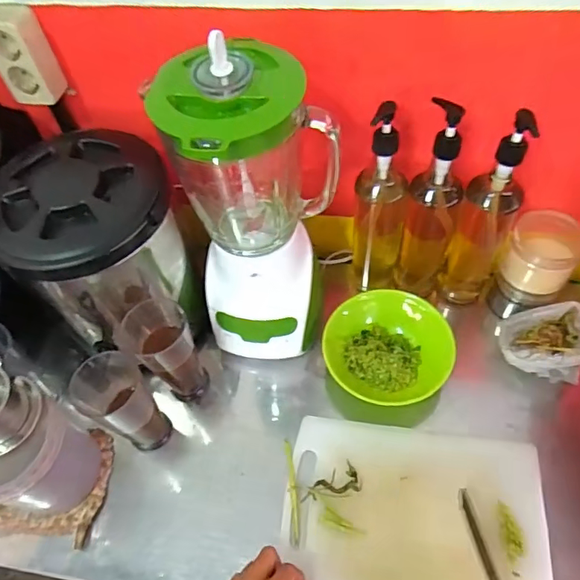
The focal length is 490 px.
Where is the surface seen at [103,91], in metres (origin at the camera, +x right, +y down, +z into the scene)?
(-0.252, -0.269, 0.659)

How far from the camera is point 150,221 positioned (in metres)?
0.543

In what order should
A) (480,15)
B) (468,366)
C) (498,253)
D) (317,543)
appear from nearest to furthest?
(480,15)
(317,543)
(498,253)
(468,366)

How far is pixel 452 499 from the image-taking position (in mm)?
588

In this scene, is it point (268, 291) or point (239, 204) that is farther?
point (268, 291)

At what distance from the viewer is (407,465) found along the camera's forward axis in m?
0.615

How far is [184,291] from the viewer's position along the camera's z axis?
68.5 centimetres

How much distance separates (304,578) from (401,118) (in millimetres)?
545

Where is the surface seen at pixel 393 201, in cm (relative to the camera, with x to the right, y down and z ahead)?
(13.2, -11.2, 61.5)

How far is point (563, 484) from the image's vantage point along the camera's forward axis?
607mm

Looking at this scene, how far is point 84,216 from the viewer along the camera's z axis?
0.540 m

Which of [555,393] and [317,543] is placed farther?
[555,393]

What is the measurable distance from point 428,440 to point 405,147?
37.3 cm

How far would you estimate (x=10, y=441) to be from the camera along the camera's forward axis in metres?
0.517

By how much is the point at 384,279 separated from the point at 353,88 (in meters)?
0.305

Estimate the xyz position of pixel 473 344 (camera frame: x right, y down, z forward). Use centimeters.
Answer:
(29.7, 8.8, 79.0)

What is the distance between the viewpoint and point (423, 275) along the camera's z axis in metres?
0.730

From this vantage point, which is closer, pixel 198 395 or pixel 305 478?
pixel 305 478

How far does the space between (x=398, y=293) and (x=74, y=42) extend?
52.1 cm

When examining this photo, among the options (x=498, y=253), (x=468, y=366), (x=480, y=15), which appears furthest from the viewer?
(x=468, y=366)

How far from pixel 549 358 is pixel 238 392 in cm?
59.7

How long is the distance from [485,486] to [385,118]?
44.4cm

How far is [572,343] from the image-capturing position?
0.673 metres
